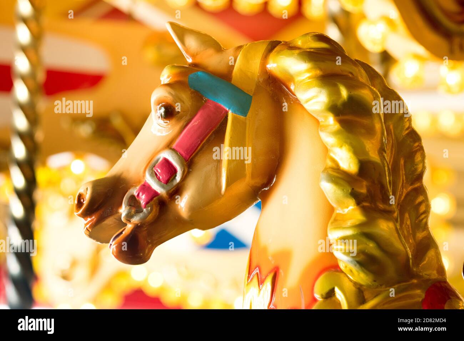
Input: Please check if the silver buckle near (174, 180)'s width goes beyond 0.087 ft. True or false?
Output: True
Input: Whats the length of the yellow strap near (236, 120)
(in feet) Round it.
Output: About 1 ft
